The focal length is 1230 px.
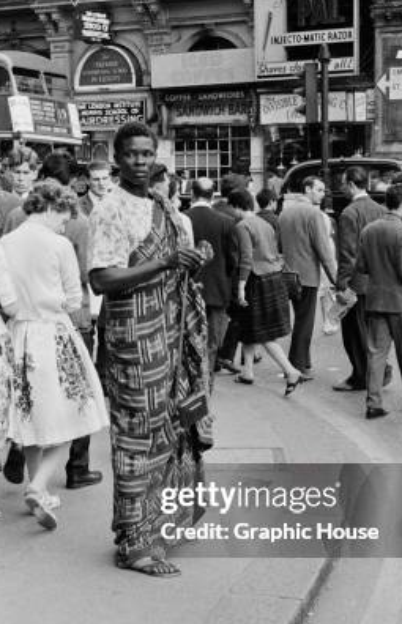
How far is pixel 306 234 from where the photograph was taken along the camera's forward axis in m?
11.1

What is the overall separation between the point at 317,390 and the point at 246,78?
72.3 feet

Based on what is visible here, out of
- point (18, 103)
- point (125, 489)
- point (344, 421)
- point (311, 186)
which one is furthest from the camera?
point (18, 103)

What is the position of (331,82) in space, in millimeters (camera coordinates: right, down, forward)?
(3244, -5682, 30690)

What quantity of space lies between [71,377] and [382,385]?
12.5 feet

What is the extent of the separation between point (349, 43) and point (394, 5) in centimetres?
161

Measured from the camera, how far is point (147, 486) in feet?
17.7

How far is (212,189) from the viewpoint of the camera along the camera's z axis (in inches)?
422

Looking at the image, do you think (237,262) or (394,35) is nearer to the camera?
(237,262)

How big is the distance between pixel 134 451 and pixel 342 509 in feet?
5.10

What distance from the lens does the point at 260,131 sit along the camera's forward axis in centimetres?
3151

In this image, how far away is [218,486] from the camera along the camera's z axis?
6.79 m

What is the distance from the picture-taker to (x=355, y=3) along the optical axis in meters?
30.0

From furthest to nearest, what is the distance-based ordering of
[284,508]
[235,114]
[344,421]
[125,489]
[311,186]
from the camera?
[235,114], [311,186], [344,421], [284,508], [125,489]

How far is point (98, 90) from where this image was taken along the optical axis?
33.8 metres

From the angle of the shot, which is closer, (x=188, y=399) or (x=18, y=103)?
(x=188, y=399)

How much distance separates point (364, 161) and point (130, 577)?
51.4 ft

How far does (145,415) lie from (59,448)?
101 cm

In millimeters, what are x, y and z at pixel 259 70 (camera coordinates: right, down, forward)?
(1465, -6067, 31114)

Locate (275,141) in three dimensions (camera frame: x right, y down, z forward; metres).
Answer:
(1.87, -4.31, 31.22)

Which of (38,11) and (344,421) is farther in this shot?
(38,11)

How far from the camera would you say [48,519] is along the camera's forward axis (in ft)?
19.8

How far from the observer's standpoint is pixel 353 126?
99.9 ft
